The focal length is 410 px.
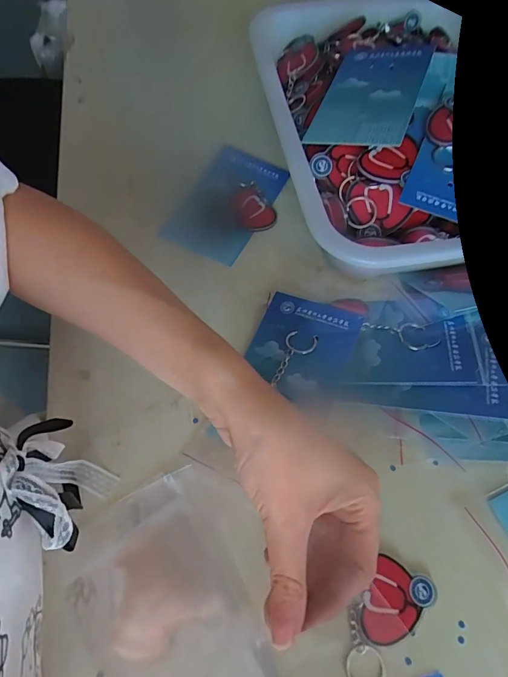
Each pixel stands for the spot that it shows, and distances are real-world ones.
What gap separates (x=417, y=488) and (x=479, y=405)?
7.7 cm

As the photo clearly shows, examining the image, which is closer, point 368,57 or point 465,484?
point 465,484

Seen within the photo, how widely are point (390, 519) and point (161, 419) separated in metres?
0.183

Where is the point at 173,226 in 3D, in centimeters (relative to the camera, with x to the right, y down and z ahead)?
(-7.5, -10.5, 37.9)

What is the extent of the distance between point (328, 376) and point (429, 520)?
0.409 ft

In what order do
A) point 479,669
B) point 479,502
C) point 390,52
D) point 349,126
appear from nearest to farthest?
point 479,669 < point 479,502 < point 349,126 < point 390,52

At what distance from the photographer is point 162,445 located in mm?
304

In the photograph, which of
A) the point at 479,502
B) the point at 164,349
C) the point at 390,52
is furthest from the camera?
the point at 390,52

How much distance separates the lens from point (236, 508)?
0.941ft

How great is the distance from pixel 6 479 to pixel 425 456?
27.2cm

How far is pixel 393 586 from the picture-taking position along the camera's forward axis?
0.876ft

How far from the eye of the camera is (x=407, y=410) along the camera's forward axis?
299 millimetres

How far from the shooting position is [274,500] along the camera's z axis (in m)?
0.199

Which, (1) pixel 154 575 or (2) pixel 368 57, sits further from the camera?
(2) pixel 368 57

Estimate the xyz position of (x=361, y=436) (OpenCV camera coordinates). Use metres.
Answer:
(0.081, 0.074, 0.307)

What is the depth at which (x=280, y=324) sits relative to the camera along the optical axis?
0.336 m

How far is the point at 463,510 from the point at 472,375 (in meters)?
0.098

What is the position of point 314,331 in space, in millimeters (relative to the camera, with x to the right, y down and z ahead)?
(49, -6, 330)

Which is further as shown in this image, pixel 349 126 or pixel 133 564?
pixel 349 126

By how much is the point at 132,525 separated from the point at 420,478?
0.210m

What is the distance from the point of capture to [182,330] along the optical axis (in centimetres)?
22.3

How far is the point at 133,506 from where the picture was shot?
10.99 inches

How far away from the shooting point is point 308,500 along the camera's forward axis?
201mm
